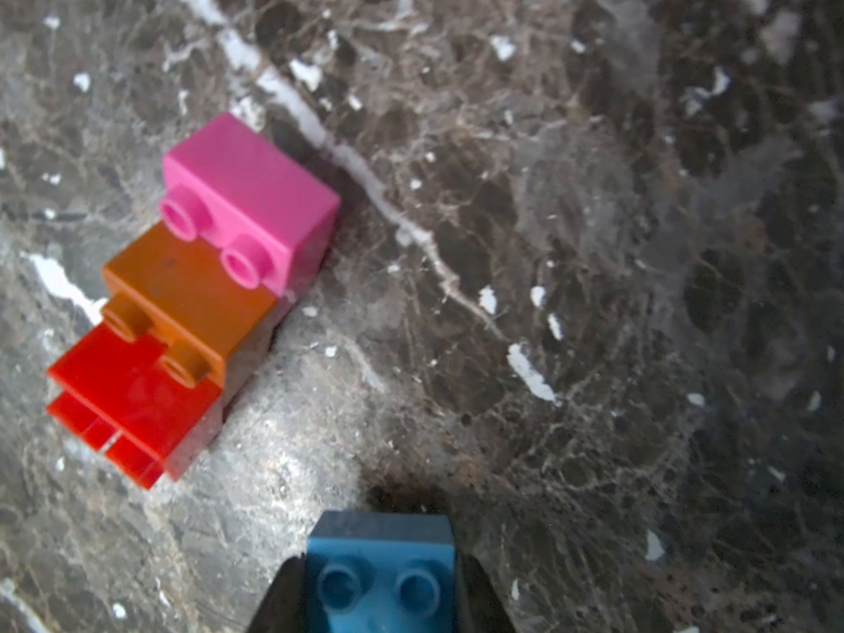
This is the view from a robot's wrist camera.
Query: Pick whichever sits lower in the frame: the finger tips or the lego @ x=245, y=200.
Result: the finger tips
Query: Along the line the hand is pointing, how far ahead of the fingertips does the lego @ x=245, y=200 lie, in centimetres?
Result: 2.5
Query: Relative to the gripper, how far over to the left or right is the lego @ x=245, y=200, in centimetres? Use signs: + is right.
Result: -2.6
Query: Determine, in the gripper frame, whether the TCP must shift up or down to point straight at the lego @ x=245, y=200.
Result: up
